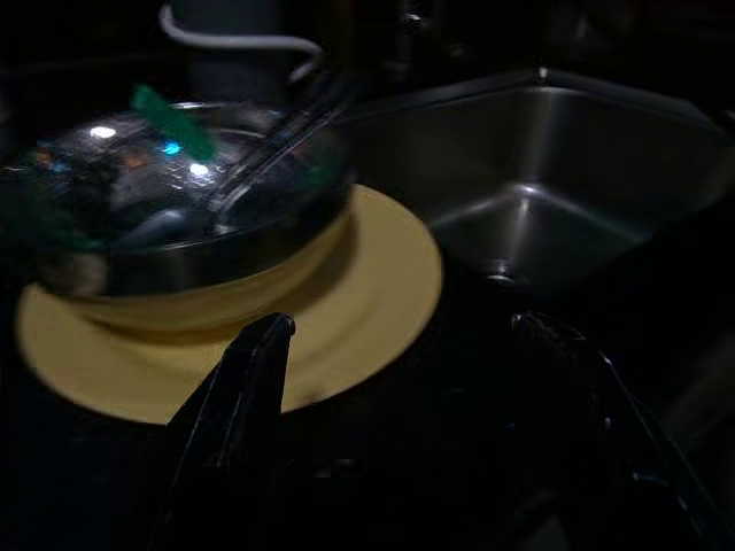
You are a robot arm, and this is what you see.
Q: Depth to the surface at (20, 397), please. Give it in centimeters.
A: 19.3
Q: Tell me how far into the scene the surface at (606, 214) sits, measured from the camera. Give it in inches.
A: 28.0
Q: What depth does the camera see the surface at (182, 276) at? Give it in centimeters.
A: 17.8
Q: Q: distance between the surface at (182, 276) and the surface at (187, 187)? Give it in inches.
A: 3.7
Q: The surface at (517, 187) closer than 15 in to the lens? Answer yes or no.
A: No
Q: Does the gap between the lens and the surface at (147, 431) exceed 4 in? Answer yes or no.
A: Yes
